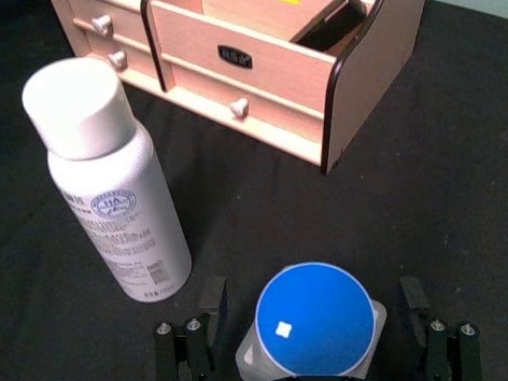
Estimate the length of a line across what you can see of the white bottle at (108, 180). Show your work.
Real size ≈ 4.1 cm
Endpoints: (67, 201), (156, 157)
Apparent size = √((156 - 67)² + (201 - 157)²) = 99 px
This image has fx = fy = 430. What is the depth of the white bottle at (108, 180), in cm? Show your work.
Distance from the camera = focal length · real size / apparent size = 430 · 4.1 / 99 = 17.8 cm
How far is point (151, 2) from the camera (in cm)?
31.9
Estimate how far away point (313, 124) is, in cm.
31.5
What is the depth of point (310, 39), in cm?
29.4
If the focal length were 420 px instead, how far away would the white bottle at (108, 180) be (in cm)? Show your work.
Distance from the camera = focal length · real size / apparent size = 420 · 4.1 / 99 = 17.4 cm
